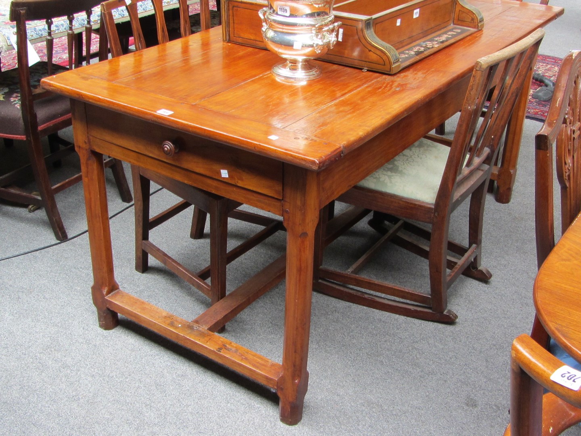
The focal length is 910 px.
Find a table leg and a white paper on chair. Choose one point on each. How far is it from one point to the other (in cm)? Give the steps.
Table leg: at (297, 289), depth ≈ 229.7 cm
White paper on chair: at (31, 50), depth ≈ 302.2 cm
Offset in the image plane ≈ 115.0 cm
Depth offset = 302.2 - 229.7 = 72.5 cm
Total distance = √(offset in the image plane² + depth offset²) = √(115.0² + 72.5²) = 135.9 cm
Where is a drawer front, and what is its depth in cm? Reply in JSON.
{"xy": [188, 151], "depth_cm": 230.5}
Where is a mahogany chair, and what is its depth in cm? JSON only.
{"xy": [436, 195], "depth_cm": 265.2}
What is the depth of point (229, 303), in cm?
271.3
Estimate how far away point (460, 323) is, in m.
2.85
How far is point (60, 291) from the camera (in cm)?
294.6
